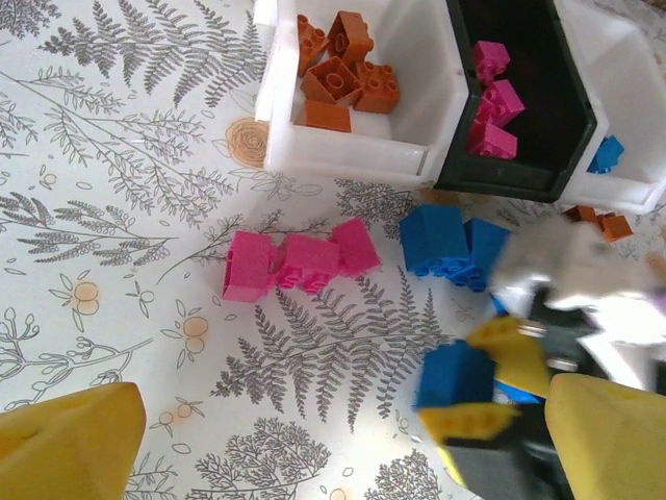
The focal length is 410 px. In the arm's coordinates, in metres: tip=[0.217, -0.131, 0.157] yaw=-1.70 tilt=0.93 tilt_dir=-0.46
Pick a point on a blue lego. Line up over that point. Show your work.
Blue lego: pixel (459, 372)
Where the gripper would land: (237, 414)
Error right in the picture: about 0.113 m
Error up in the picture: about 0.020 m
Picture right, in the arm's axes = (cos(yaw), sin(yaw)) = (cos(-1.70), sin(-1.70)) = (-0.129, -0.992)
Picture up, in the arm's axes = (-sin(yaw), cos(yaw)) = (0.992, -0.129)
Move = error right * picture right + error up * picture up = 0.113 * (-0.129, -0.992) + 0.020 * (0.992, -0.129) = (0.005, -0.115) m
Goal = tip + move = (0.217, -0.131) + (0.005, -0.115) = (0.222, -0.246) m
Distance to move = sqrt(0.005^2 + (-0.115)^2) = 0.115 m
Lined up before the move (within 0.02 m)? 0.115 >= 0.02, so no
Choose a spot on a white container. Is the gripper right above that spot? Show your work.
White container: pixel (401, 146)
Where the gripper would land: (237, 414)
Error right in the picture: about 0.084 m
Error up in the picture: about 0.160 m
Picture right, in the arm's axes = (cos(yaw), sin(yaw)) = (cos(-1.70), sin(-1.70)) = (-0.129, -0.992)
Picture up, in the arm's axes = (-sin(yaw), cos(yaw)) = (0.992, -0.129)
Move = error right * picture right + error up * picture up = 0.084 * (-0.129, -0.992) + 0.160 * (0.992, -0.129) = (0.148, -0.104) m
Goal = tip + move = (0.217, -0.131) + (0.148, -0.104) = (0.365, -0.235) m
Distance to move = sqrt(0.148^2 + (-0.104)^2) = 0.181 m
Lined up (within 0.02 m)? 0.181 >= 0.02, so no
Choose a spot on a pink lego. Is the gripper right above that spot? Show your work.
Pink lego: pixel (359, 259)
Where the gripper would land: (237, 414)
Error right in the picture: about 0.059 m
Error up in the picture: about 0.083 m
Picture right, in the arm's axes = (cos(yaw), sin(yaw)) = (cos(-1.70), sin(-1.70)) = (-0.129, -0.992)
Picture up, in the arm's axes = (-sin(yaw), cos(yaw)) = (0.992, -0.129)
Move = error right * picture right + error up * picture up = 0.059 * (-0.129, -0.992) + 0.083 * (0.992, -0.129) = (0.075, -0.069) m
Goal = tip + move = (0.217, -0.131) + (0.075, -0.069) = (0.292, -0.200) m
Distance to move = sqrt(0.075^2 + (-0.069)^2) = 0.102 m
Lined up (within 0.02 m)? 0.102 >= 0.02, so no
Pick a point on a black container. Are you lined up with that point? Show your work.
Black container: pixel (556, 125)
Where the gripper would land: (237, 414)
Error right in the picture: about 0.224 m
Error up in the picture: about 0.211 m
Picture right, in the arm's axes = (cos(yaw), sin(yaw)) = (cos(-1.70), sin(-1.70)) = (-0.129, -0.992)
Picture up, in the arm's axes = (-sin(yaw), cos(yaw)) = (0.992, -0.129)
Move = error right * picture right + error up * picture up = 0.224 * (-0.129, -0.992) + 0.211 * (0.992, -0.129) = (0.180, -0.249) m
Goal = tip + move = (0.217, -0.131) + (0.180, -0.249) = (0.397, -0.380) m
Distance to move = sqrt(0.180^2 + (-0.249)^2) = 0.307 m
Lined up (within 0.02 m)? 0.307 >= 0.02, so no
